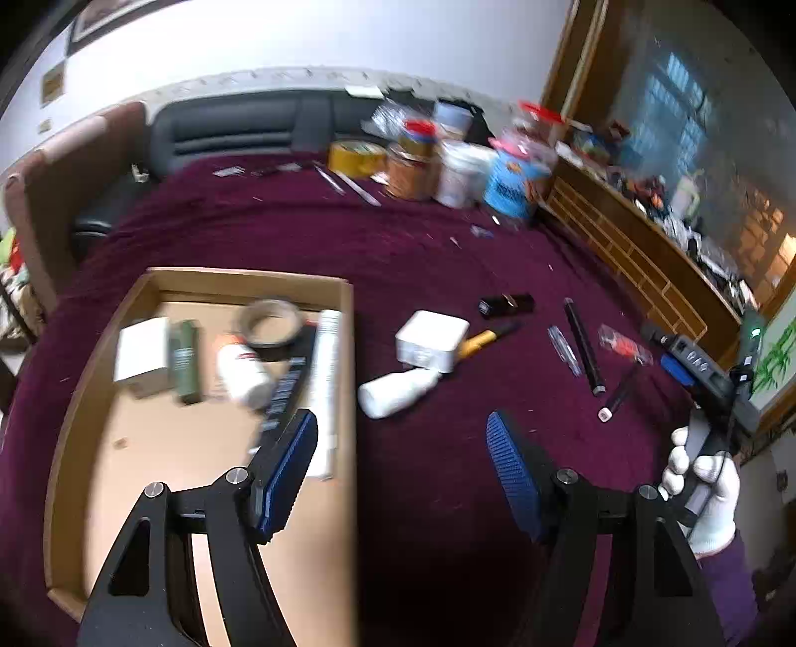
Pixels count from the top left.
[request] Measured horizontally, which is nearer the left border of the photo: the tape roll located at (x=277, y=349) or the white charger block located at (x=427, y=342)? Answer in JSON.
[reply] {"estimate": "the tape roll"}
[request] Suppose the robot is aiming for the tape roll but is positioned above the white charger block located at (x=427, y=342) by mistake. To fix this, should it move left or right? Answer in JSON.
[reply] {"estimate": "left"}
